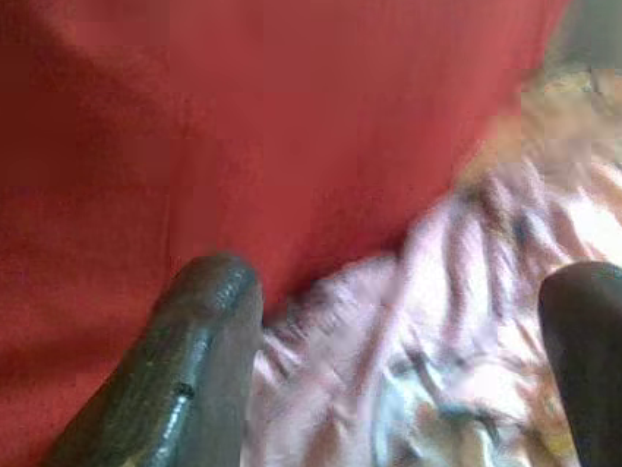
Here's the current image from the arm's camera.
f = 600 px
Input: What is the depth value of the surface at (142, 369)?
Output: 2.7 inches, roughly.
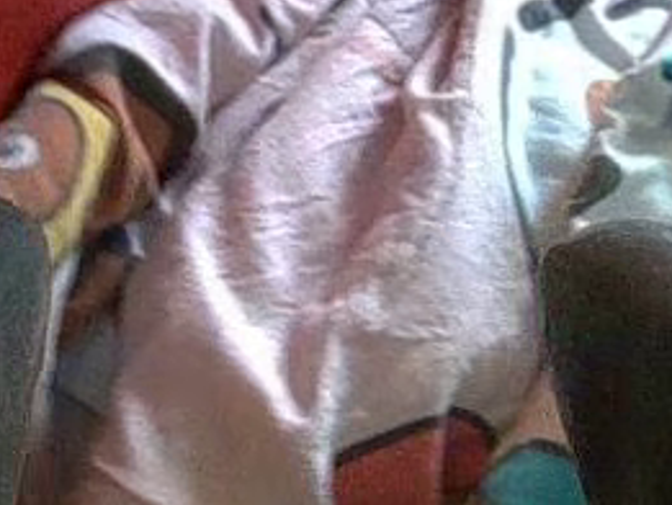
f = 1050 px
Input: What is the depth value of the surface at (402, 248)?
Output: 11.8 inches, roughly.
